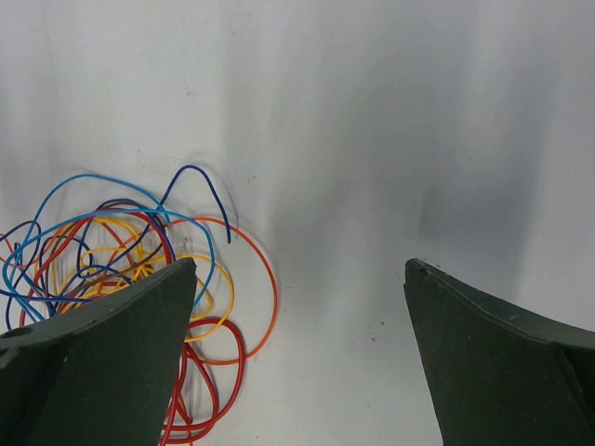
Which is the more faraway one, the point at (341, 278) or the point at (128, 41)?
The point at (128, 41), it's more distant.

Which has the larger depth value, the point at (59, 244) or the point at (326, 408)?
The point at (59, 244) lies farther out.

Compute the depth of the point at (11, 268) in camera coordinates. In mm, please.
The point at (11, 268) sits about 320 mm away.

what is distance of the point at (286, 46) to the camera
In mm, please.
I'd say 184 mm.

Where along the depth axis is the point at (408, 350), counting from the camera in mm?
It's 170 mm away.

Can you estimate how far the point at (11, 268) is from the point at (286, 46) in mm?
Close to 313 mm.

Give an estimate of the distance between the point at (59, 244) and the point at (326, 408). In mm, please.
My estimate is 236 mm.

